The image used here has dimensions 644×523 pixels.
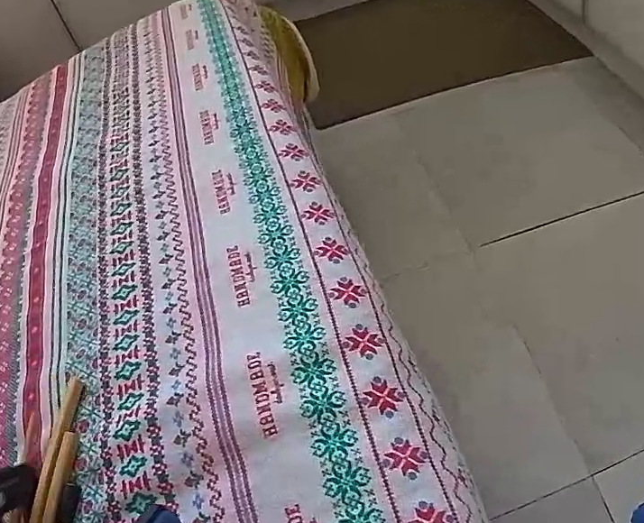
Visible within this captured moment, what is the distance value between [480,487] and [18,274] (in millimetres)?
430

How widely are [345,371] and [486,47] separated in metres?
0.830

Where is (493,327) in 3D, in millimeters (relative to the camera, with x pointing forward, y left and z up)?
(569, -182, -69)

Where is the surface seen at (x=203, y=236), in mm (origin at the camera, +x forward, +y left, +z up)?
(306, 66, 15)

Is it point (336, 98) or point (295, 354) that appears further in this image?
point (336, 98)

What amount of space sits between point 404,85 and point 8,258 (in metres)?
0.679

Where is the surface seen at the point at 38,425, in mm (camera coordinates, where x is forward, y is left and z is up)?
(262, 156, -80)

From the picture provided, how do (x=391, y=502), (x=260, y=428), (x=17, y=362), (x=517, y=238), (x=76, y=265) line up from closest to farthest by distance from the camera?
(x=391, y=502)
(x=260, y=428)
(x=17, y=362)
(x=76, y=265)
(x=517, y=238)

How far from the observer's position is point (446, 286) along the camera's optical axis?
61.5 centimetres

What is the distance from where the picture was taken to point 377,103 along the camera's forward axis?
853mm

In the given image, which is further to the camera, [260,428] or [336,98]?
[336,98]

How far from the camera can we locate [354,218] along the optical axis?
28.07 inches

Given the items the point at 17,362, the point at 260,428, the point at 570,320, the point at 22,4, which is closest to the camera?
the point at 260,428

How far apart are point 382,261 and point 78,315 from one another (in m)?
0.419

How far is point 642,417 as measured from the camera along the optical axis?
0.464 metres

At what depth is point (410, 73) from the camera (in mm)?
885

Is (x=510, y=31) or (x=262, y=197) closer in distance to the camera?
(x=262, y=197)

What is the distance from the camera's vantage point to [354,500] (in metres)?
0.193

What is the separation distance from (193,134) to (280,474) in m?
0.247

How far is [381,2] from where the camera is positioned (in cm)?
107.6

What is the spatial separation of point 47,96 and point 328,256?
1.271ft

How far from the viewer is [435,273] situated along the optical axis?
2.067 feet

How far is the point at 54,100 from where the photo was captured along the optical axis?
47.7 cm
